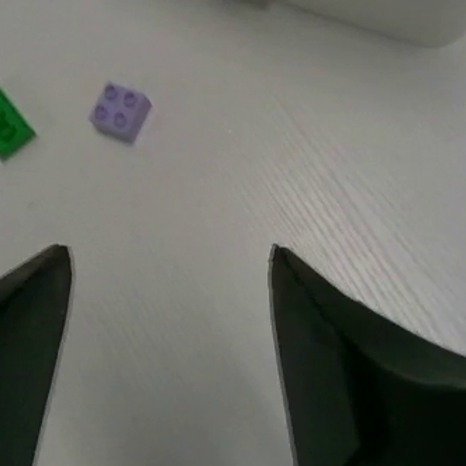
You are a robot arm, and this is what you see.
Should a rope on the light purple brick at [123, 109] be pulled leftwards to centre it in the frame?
no
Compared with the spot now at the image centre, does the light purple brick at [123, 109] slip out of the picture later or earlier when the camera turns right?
earlier
